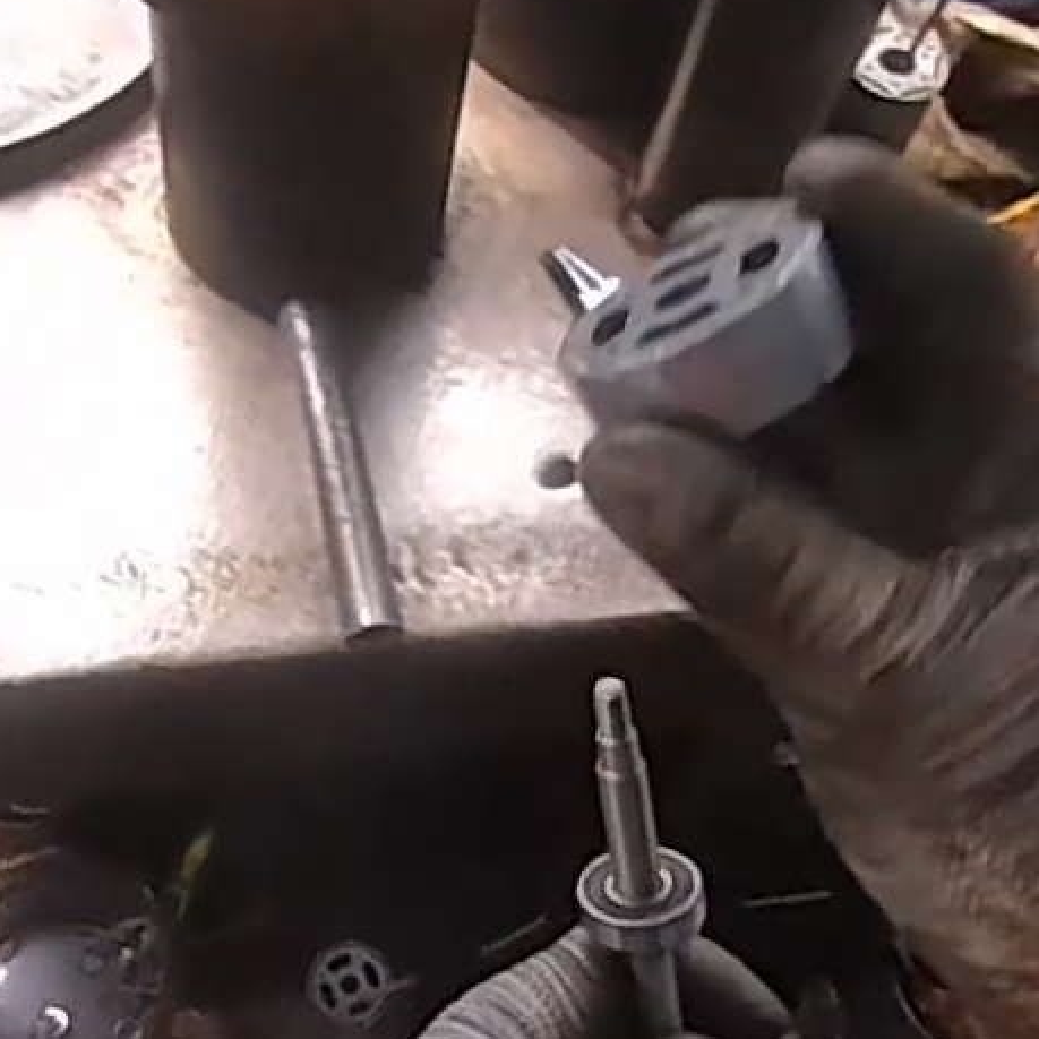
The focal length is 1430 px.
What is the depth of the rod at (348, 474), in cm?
51.5
